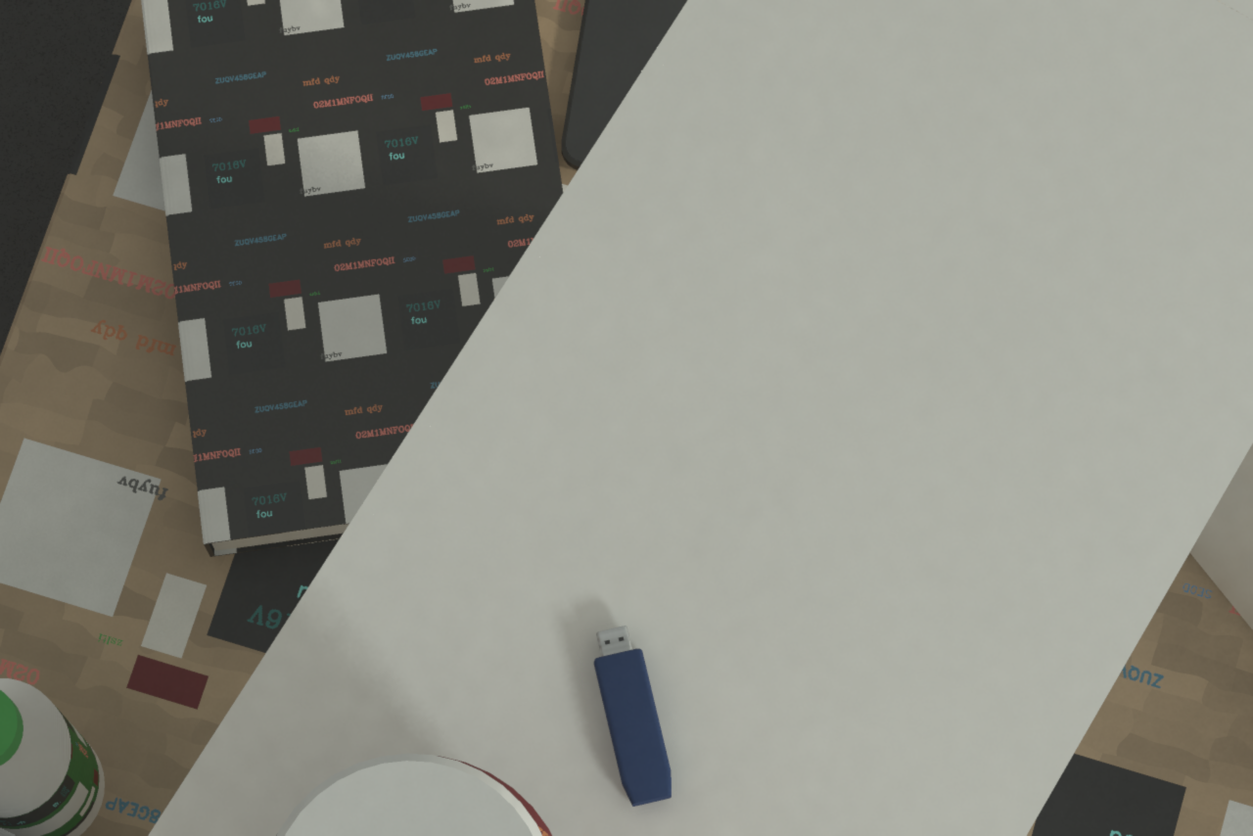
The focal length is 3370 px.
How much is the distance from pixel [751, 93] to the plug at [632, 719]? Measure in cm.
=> 17.6
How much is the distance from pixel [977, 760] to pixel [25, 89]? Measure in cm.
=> 135.5
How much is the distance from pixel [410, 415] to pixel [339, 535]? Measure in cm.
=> 5.9
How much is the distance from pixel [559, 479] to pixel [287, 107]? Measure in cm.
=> 55.3
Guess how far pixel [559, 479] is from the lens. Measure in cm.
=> 88.4
